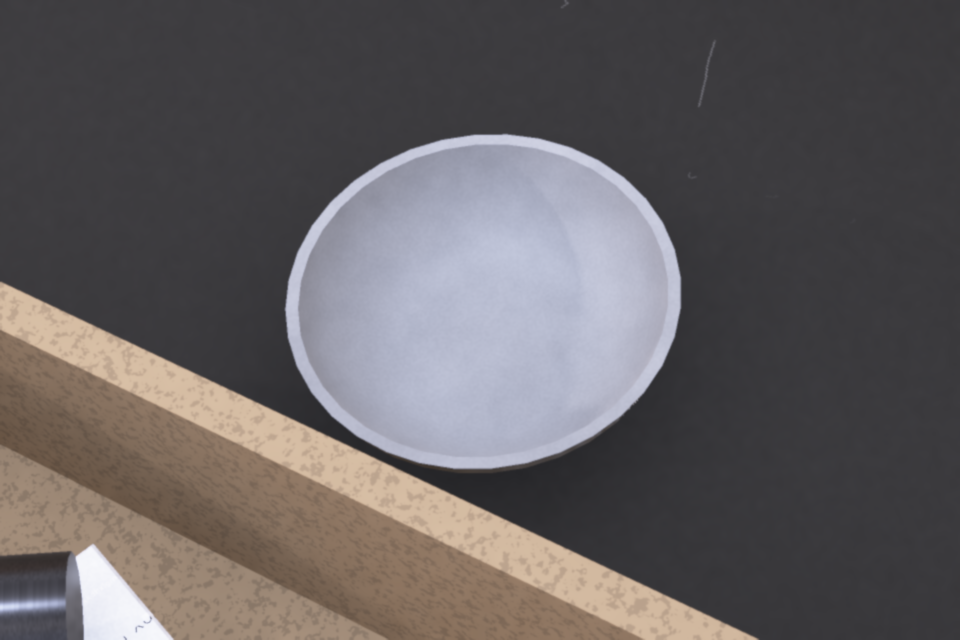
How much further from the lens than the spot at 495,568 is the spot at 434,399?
10.3 cm

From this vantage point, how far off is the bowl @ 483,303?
54.1 cm

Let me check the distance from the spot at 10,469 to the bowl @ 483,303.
12.4 cm

